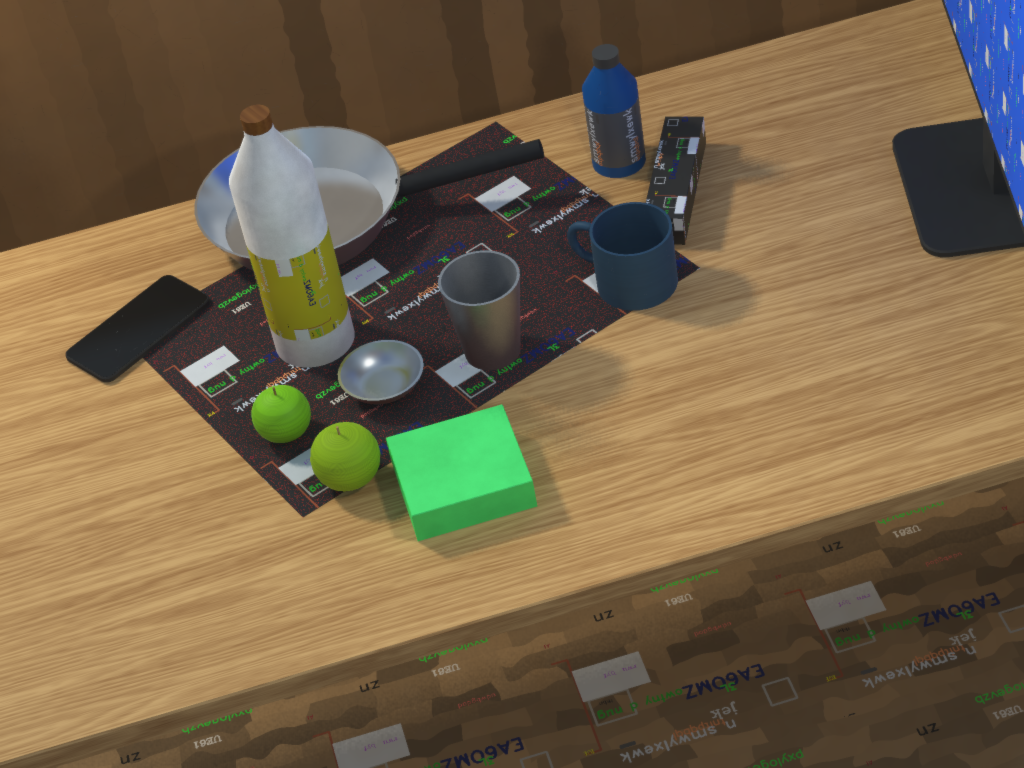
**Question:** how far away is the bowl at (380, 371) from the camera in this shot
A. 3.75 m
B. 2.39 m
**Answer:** B

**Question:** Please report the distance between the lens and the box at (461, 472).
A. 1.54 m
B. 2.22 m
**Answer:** B

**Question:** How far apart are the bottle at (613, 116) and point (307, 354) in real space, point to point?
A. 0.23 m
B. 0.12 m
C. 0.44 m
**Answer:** C

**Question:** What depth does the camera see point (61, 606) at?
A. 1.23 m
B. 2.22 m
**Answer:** B

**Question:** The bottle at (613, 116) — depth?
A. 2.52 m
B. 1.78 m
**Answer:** A

